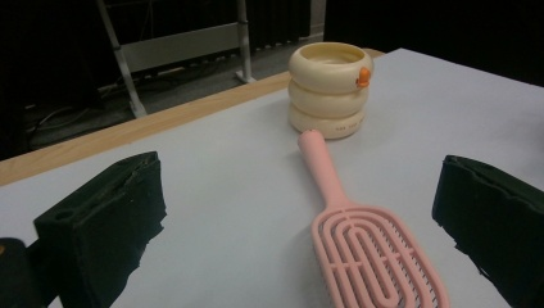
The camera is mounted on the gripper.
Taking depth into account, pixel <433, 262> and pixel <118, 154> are 36.0 centimeters apart.
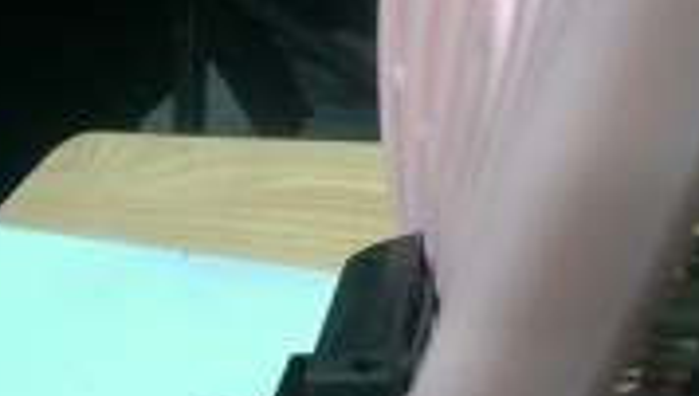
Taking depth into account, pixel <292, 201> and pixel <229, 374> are 11.7 centimeters apart.
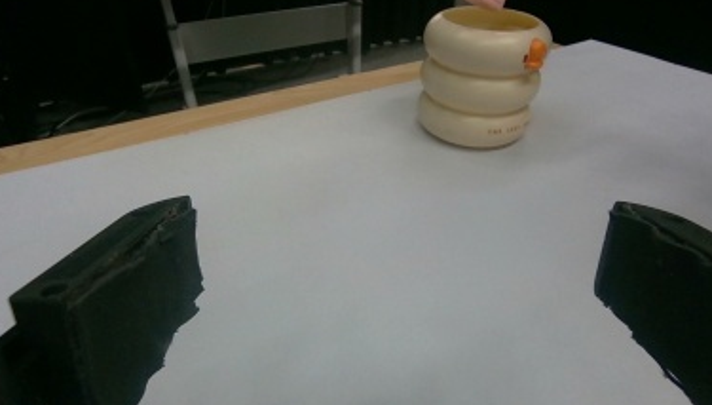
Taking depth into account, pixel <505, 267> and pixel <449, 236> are 4.1 centimeters apart.
